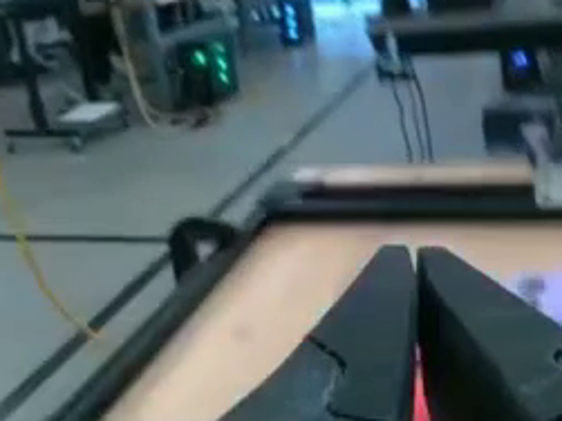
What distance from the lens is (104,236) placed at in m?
3.085

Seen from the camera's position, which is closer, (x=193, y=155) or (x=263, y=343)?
(x=263, y=343)

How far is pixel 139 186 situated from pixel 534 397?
11.862 feet

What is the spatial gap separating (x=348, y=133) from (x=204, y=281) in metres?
3.350

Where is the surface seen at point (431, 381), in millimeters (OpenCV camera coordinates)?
(19, 22, 93)

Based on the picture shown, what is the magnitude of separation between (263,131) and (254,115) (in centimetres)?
39.7

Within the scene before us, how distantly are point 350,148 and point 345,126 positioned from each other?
1.289 ft

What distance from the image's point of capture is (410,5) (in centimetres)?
118.0

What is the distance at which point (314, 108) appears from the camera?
4.503 m

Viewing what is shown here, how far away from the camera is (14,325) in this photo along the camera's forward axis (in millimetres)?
2473

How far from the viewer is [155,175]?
372.4cm

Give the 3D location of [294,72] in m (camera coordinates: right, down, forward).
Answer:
(0.105, -1.009, 5.247)

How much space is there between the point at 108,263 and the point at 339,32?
10.657ft

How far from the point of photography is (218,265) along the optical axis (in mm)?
695

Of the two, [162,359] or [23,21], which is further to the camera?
[23,21]

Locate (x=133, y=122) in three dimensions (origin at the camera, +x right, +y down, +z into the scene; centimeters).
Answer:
(-95.0, -58.2, 477.9)

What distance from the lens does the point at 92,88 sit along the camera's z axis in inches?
186.17

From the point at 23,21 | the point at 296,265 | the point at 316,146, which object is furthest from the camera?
the point at 23,21

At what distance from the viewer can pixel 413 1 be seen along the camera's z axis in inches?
46.41

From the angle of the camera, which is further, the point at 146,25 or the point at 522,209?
the point at 146,25

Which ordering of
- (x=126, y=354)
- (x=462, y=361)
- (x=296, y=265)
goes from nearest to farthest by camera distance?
(x=462, y=361) < (x=126, y=354) < (x=296, y=265)

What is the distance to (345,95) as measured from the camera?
4633mm

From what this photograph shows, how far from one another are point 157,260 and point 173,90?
2.142 meters
